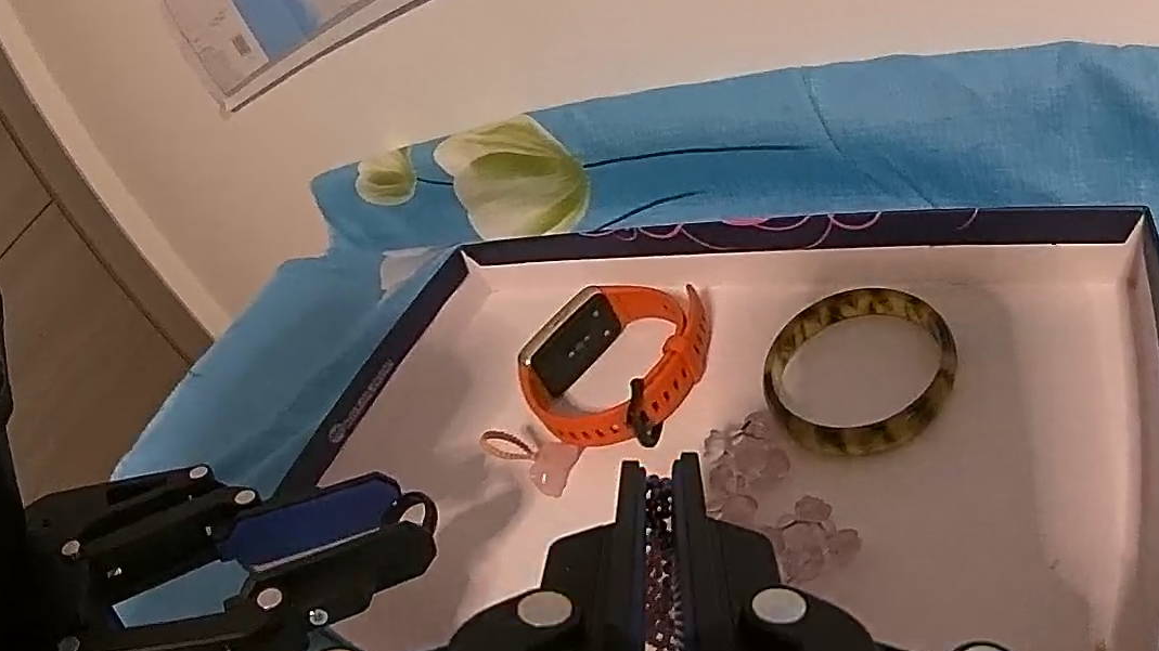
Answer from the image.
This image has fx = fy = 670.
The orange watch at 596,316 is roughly 6.9 centimetres across.
